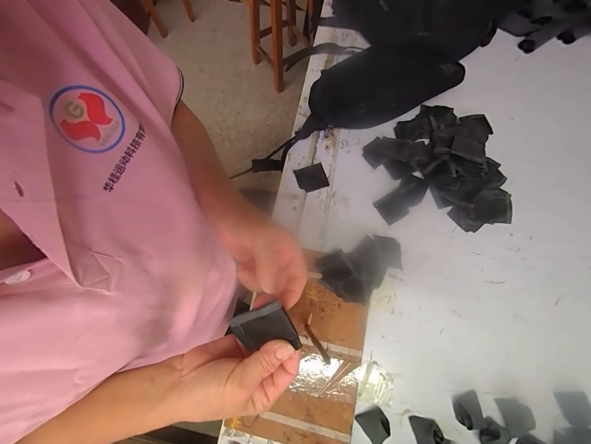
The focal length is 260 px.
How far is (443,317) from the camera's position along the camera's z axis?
407mm

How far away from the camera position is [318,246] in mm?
445

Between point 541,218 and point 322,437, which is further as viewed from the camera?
point 541,218

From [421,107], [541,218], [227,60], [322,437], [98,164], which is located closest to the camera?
[98,164]

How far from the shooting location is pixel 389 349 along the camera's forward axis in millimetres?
396

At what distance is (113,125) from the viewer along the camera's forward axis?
20.6 centimetres

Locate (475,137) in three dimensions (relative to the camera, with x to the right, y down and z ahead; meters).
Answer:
(0.333, -0.156, 0.472)

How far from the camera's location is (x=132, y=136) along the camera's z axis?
0.714 ft

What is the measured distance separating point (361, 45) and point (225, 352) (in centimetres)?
65.6

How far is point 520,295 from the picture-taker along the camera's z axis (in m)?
0.416

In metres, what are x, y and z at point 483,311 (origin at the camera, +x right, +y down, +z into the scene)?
(0.300, 0.142, 0.408)

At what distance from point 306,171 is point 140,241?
0.316 metres

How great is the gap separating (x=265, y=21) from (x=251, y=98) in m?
0.721

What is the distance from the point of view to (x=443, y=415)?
0.370m

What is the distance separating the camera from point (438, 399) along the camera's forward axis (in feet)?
1.232

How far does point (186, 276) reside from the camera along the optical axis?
302mm

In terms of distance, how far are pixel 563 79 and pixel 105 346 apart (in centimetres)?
84.8

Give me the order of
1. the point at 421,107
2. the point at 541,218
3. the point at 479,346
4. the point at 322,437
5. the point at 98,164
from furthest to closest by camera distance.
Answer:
the point at 421,107 → the point at 541,218 → the point at 479,346 → the point at 322,437 → the point at 98,164

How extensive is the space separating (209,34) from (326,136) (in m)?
1.829

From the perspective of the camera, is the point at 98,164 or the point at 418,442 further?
the point at 418,442

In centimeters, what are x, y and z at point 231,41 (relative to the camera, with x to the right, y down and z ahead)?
(-44.0, -124.3, 176.6)

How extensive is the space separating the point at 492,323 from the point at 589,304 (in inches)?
6.62

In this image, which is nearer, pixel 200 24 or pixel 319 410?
pixel 319 410
